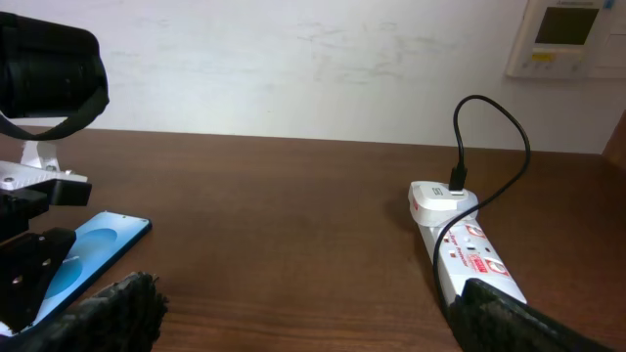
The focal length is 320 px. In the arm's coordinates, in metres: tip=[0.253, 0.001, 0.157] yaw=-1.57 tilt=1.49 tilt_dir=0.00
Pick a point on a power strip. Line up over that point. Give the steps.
Power strip: pixel (470, 259)
Where the gripper would land: below the image
Error right in the image ≈ 0.161 m
Error up in the image ≈ 0.169 m
Image right, in the arm's axes = (cos(yaw), sin(yaw)) = (cos(-1.57), sin(-1.57)) = (0.001, -1.000)
Image up, in the arm's axes = (-sin(yaw), cos(yaw)) = (1.000, 0.001)
Move = error right · image right + error up · image up = 0.161 · (0.001, -1.000) + 0.169 · (1.000, 0.001) = (0.169, -0.161) m
Target = tip + move = (0.253, 0.001) + (0.169, -0.161) = (0.422, -0.160) m
Distance to move = √(0.169² + (-0.161)²) = 0.233 m
Lined up already (within 0.02 m)? 0.233 ≥ 0.02, so no
